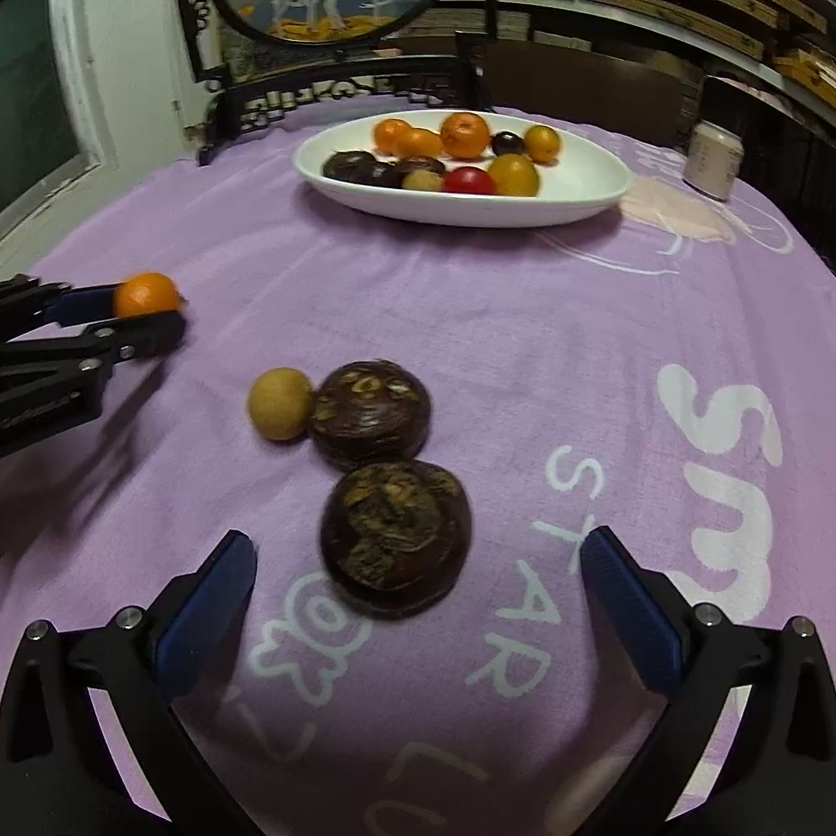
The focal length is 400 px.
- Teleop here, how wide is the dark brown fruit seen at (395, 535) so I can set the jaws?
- 0.04m
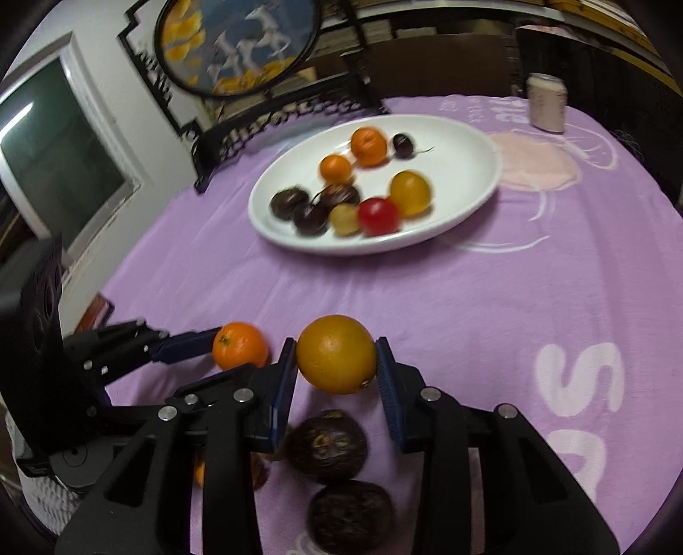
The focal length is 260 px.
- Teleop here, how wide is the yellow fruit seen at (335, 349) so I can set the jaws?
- 0.03m
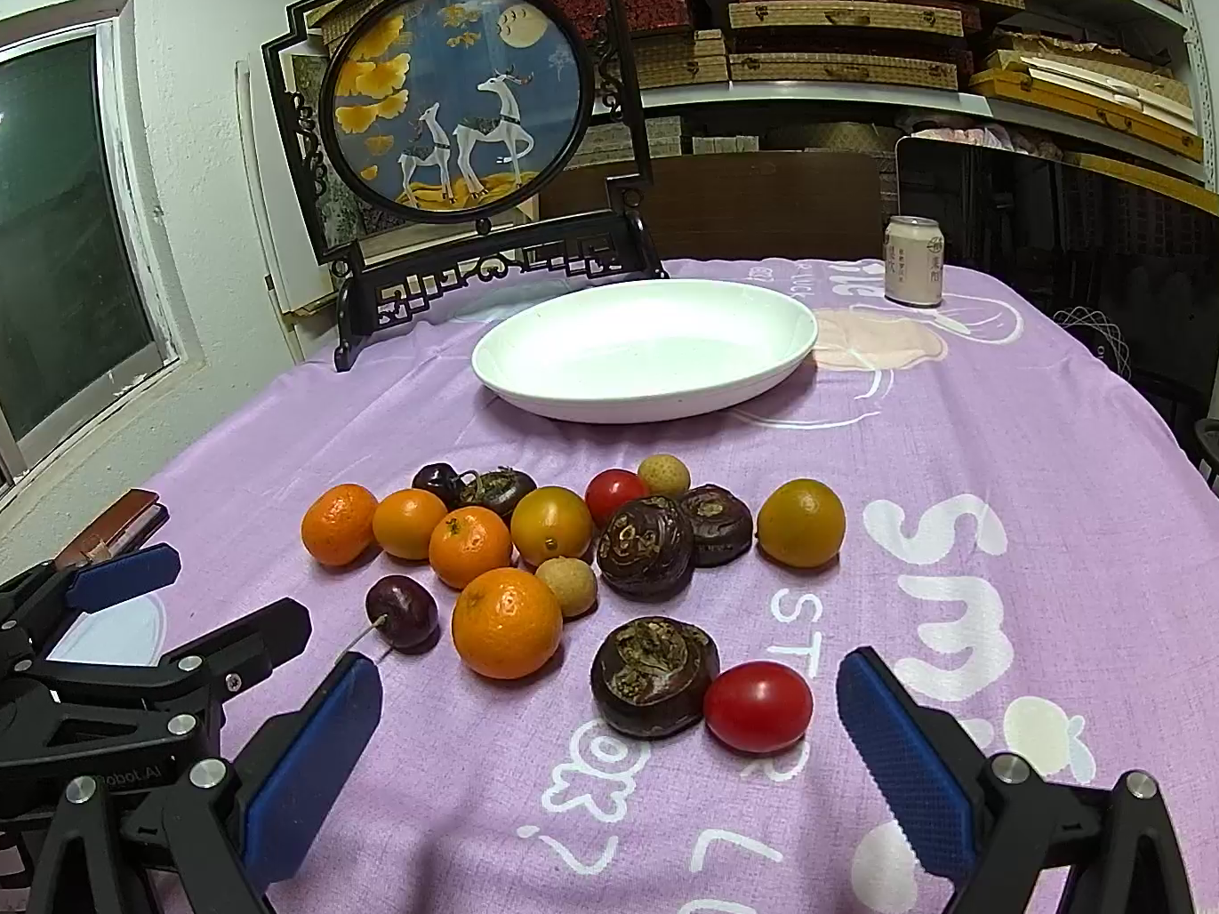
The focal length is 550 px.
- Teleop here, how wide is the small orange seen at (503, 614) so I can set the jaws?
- 0.04m
